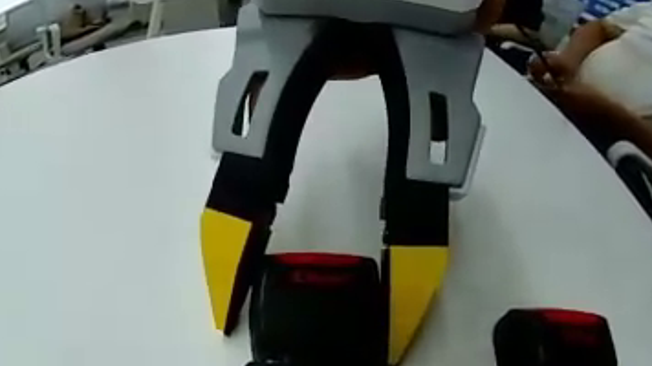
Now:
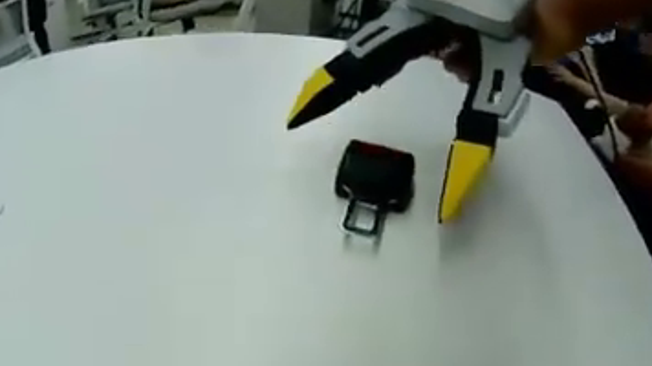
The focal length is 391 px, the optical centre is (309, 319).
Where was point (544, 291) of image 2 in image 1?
[519, 214]
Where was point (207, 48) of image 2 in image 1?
[120, 61]
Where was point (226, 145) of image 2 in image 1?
[158, 140]
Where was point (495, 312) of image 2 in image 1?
[476, 241]
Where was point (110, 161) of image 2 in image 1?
[43, 184]
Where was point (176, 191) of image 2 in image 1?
[115, 194]
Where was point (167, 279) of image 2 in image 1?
[122, 282]
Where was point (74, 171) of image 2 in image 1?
[7, 202]
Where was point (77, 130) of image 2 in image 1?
[5, 164]
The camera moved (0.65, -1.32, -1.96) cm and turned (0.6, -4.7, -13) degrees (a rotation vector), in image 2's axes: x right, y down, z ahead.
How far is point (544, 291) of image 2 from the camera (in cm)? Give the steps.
Match in image 1: (519, 214)
Lens distortion: too large to triangulate
Estimated depth: about 22.7 cm
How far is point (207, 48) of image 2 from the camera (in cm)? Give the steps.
Match in image 1: (120, 61)
Lens distortion: too large to triangulate
Estimated depth: about 43.1 cm
